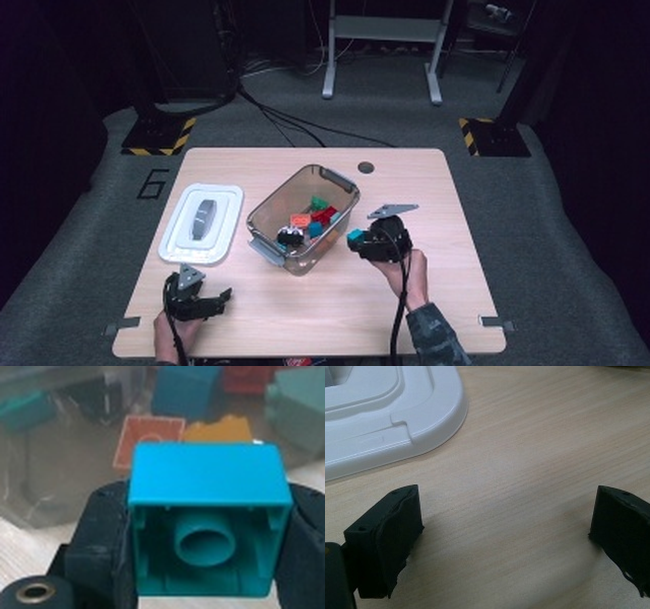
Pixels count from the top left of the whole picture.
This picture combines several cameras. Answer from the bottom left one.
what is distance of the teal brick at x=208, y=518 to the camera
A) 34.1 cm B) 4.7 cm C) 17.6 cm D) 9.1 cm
D

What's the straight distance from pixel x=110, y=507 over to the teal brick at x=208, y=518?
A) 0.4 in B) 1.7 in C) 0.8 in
C

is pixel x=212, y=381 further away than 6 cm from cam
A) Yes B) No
A

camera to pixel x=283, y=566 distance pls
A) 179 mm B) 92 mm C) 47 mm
B

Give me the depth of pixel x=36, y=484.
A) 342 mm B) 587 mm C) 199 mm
C

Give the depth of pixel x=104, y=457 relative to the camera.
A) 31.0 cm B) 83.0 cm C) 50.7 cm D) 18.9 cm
D

